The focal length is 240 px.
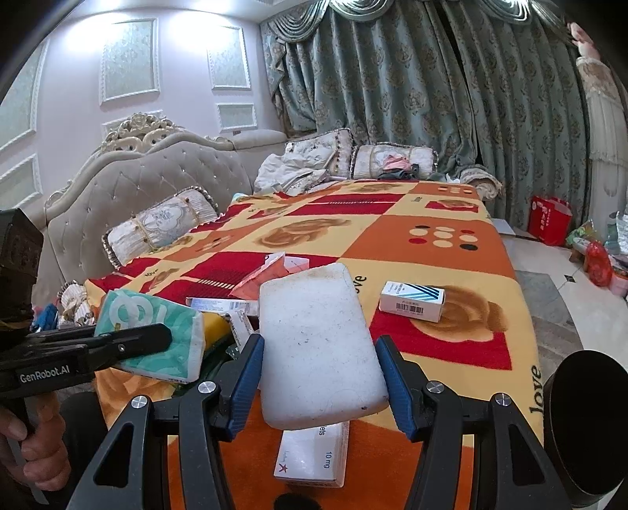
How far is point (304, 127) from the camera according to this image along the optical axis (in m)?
2.068

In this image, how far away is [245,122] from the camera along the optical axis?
1.843m

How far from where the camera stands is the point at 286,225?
63.1 cm

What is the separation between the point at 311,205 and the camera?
79.9 centimetres

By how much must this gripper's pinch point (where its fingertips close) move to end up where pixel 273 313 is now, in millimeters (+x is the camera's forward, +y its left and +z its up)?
(2, 24, 18)

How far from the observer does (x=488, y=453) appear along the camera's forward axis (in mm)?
46

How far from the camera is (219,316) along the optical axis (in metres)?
0.252

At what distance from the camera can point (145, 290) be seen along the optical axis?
568mm

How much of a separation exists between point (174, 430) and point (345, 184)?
115.7 centimetres

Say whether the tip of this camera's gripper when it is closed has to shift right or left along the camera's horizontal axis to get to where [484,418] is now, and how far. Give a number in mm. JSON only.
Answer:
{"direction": "right", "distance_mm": 58}

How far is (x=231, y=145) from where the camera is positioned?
1.639 metres

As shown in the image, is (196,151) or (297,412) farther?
(196,151)

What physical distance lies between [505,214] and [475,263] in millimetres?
1934

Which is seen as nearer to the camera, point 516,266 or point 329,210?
point 329,210

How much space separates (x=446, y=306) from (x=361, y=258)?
179 mm

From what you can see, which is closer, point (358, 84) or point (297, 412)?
point (297, 412)

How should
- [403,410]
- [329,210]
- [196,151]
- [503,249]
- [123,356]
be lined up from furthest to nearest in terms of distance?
[196,151] > [329,210] > [503,249] > [123,356] > [403,410]

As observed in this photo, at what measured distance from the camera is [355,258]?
0.415 metres

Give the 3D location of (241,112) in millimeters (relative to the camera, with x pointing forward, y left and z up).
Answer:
(1766, 679, 1529)

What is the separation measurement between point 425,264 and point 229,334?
30.3 cm

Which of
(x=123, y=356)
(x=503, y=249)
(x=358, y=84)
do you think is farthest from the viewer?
(x=358, y=84)

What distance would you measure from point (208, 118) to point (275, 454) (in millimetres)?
2129

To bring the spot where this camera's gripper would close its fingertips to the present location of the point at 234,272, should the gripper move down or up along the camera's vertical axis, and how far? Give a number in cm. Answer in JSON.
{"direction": "up", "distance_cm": 5.0}

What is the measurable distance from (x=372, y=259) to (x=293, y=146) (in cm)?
210.8

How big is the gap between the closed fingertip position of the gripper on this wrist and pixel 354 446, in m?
0.096

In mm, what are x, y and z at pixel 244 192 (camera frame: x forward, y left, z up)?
(1687, 532, 656)

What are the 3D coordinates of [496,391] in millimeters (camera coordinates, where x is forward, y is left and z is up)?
(153, -161, -100)
